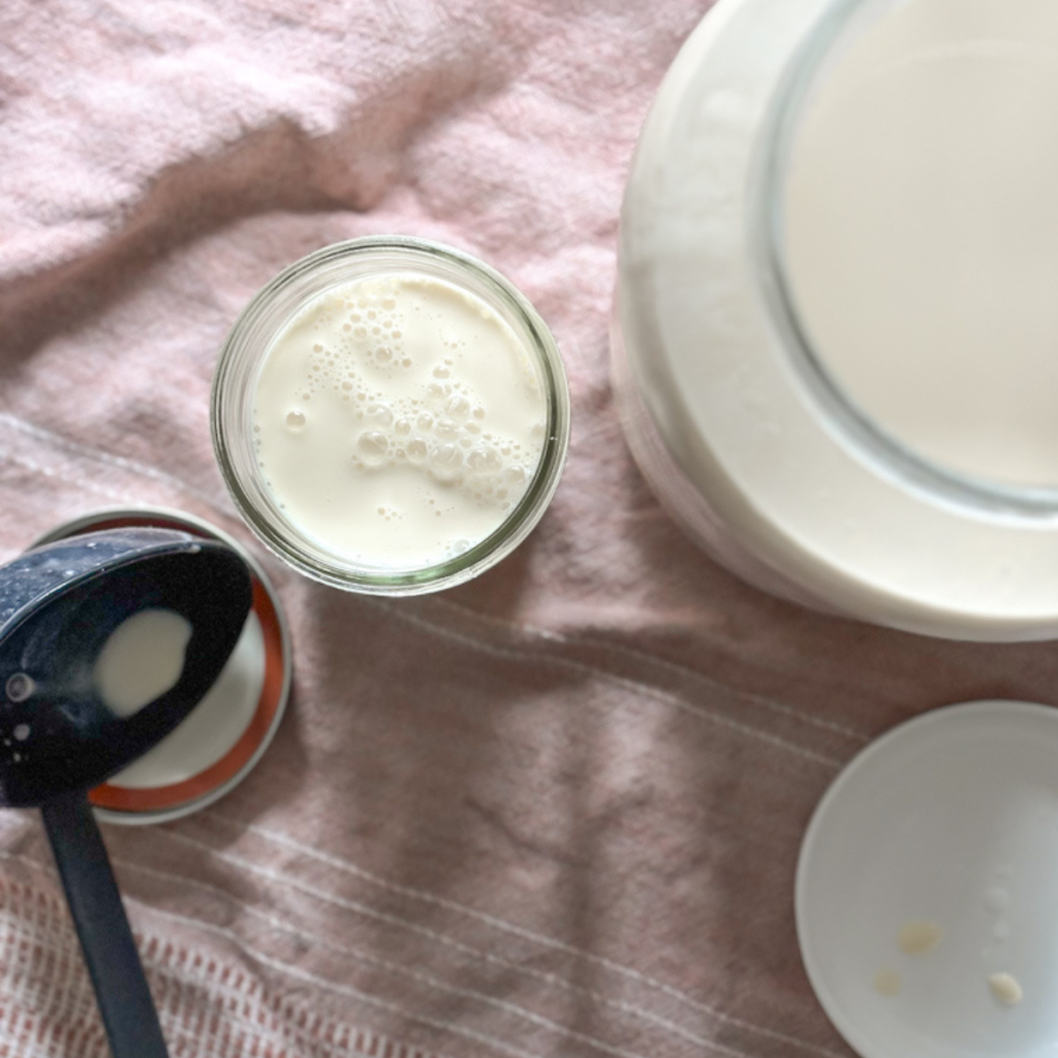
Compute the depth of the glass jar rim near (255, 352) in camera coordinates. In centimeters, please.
~39.8 centimeters
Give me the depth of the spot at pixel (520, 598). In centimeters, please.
~42.9 centimeters
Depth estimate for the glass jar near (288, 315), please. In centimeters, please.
~40.1 centimeters
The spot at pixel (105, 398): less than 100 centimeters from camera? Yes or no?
yes
